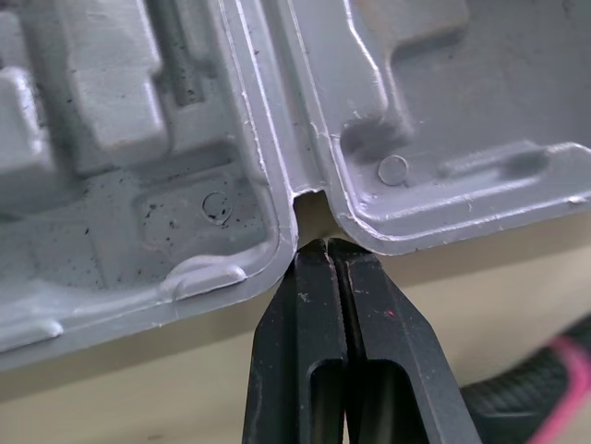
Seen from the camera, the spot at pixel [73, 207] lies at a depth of 101 millimeters.
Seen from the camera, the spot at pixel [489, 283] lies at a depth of 96 millimeters.
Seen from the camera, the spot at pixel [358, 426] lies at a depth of 62 millimeters.
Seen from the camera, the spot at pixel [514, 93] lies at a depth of 99 millimeters.
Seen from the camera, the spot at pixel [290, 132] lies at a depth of 81 millimeters.
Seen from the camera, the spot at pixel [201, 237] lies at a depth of 100 millimeters.
